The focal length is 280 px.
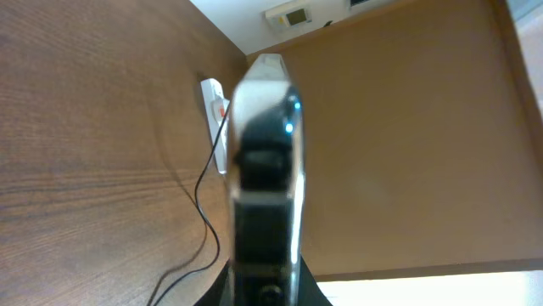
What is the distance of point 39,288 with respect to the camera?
22.5 centimetres

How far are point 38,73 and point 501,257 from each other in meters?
1.070

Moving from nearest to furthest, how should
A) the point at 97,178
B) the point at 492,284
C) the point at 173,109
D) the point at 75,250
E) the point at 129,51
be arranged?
1. the point at 75,250
2. the point at 97,178
3. the point at 129,51
4. the point at 173,109
5. the point at 492,284

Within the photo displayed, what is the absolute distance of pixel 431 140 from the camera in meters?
0.812

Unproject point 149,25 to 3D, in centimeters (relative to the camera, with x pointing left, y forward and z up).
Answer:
(20.7, 46.2, 21.7)

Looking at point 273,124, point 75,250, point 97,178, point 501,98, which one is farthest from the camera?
point 501,98

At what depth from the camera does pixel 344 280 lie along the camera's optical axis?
0.879 meters

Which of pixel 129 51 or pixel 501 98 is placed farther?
pixel 501 98

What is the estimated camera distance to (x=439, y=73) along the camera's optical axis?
31.65 inches

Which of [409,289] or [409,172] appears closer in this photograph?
[409,172]

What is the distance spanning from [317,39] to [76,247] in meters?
0.868

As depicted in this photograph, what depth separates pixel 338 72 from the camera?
888 millimetres

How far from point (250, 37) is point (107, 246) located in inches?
29.57

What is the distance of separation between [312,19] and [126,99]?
2.132 ft

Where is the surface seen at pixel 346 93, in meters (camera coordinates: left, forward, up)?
(-0.238, 0.880, 0.193)

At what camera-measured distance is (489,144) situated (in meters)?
0.770

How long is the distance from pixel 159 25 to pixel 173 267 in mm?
408

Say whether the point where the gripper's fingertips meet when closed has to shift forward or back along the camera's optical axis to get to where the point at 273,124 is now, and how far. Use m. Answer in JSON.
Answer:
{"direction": "back", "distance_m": 0.038}

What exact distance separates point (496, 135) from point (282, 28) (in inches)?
27.09

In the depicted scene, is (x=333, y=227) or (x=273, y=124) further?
(x=333, y=227)

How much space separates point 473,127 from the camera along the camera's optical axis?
2.559 feet

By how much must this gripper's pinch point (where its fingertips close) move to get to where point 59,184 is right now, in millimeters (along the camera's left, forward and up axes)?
(201, 164, 4)

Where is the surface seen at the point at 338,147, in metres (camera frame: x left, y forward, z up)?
(-0.215, 0.887, 0.019)

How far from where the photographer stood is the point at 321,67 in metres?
0.905

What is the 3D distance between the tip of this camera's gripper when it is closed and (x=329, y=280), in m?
0.899

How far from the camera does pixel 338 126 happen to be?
0.888 metres

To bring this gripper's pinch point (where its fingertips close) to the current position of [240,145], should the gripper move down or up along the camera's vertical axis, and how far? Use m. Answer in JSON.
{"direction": "up", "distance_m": 0.035}
